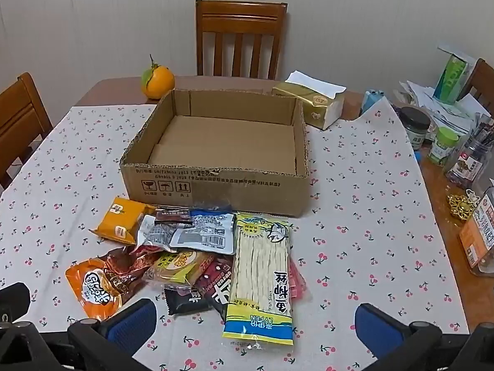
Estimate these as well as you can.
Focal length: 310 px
Query: How wide does the long noodle packet at pixel column 259, row 313 measure, in cm?
Result: ~6.2 cm
Query: Pick the farther one: the long noodle packet at pixel column 259, row 313 or the cardboard box at pixel column 208, row 148.
Result: the cardboard box
